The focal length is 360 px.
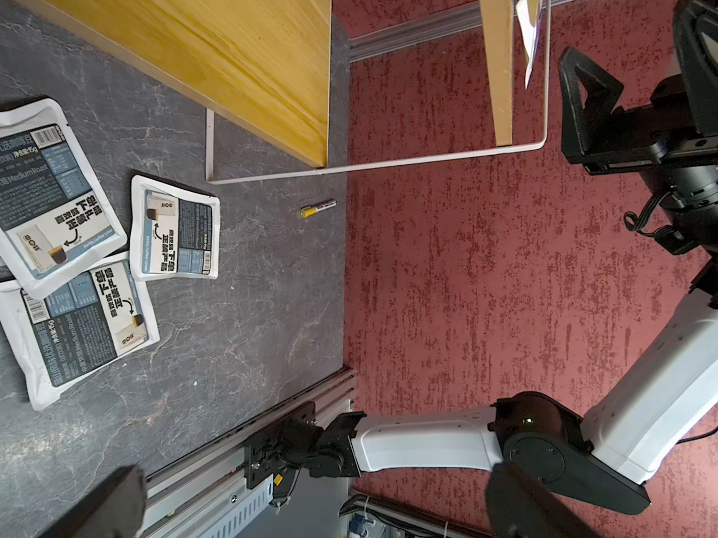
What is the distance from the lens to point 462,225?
80.8 cm

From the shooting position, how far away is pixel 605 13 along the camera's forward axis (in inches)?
28.65

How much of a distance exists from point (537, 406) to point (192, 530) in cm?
43.3

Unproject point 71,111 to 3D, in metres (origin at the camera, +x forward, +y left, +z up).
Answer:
(0.287, 0.250, 0.128)

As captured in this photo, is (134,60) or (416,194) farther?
(416,194)

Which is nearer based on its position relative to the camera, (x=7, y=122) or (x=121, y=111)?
(x=7, y=122)

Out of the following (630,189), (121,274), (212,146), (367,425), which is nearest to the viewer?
(121,274)

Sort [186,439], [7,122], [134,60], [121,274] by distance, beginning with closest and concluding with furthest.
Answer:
[134,60]
[7,122]
[121,274]
[186,439]

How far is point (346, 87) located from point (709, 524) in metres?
1.00

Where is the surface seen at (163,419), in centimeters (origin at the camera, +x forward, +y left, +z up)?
(37.6, 21.9, -15.8)

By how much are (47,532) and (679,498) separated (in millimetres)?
917

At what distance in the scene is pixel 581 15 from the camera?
74.0 centimetres

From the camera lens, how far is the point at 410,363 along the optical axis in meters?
0.84

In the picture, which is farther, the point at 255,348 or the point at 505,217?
the point at 505,217

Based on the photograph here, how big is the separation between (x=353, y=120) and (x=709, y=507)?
96.0cm

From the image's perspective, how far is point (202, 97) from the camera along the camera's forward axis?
0.725 feet

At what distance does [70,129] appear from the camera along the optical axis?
0.925ft

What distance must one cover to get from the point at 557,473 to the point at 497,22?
395 mm

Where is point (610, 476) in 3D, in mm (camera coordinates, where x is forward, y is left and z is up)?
(375, -239, -188)

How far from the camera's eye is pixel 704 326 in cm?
35.4

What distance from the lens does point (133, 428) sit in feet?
1.12

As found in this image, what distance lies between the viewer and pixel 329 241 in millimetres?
756

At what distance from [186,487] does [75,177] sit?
34.4cm
